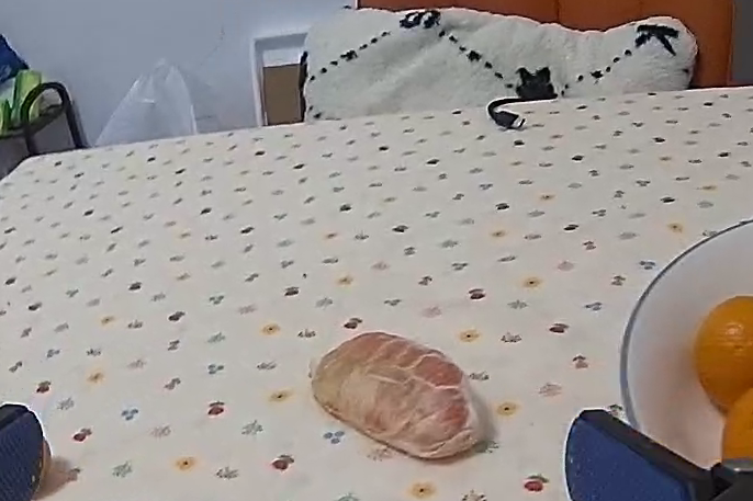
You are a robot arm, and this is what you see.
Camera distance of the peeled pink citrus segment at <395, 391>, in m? Around 0.285 m.
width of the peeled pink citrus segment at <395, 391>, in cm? Around 3.8 cm.
